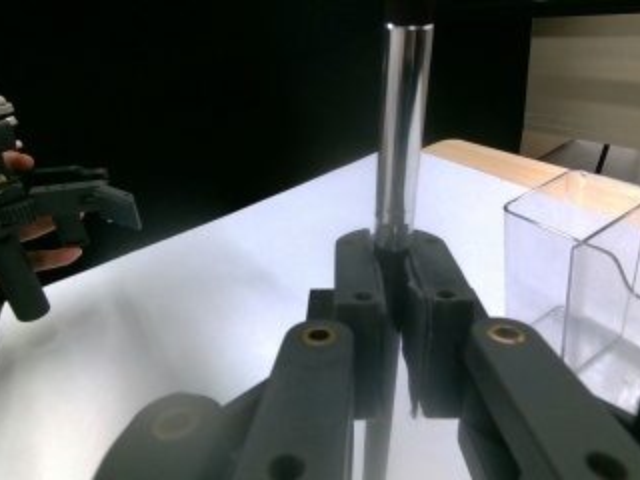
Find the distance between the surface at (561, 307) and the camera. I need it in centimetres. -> 20.6cm
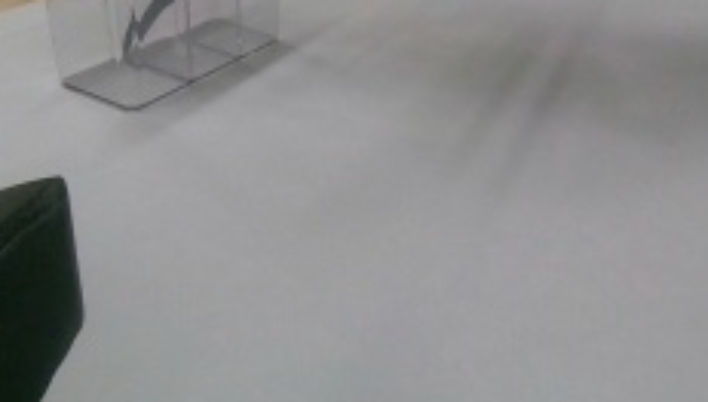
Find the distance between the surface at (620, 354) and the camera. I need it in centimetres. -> 22.4cm
